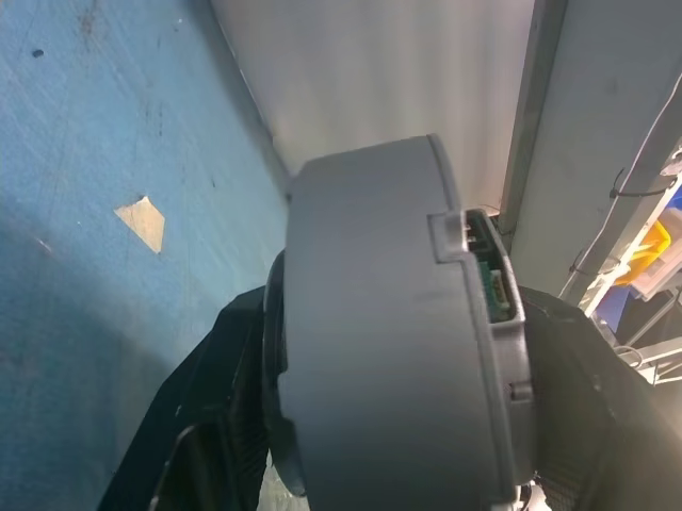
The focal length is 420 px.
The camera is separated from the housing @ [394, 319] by 0.064 metres.
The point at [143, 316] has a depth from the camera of 0.152 metres.
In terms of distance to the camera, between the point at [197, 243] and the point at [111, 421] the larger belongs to the point at [197, 243].
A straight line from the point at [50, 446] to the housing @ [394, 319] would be 0.087 metres long.
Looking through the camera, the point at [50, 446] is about 0.094 metres away.
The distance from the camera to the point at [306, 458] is 0.063 metres.
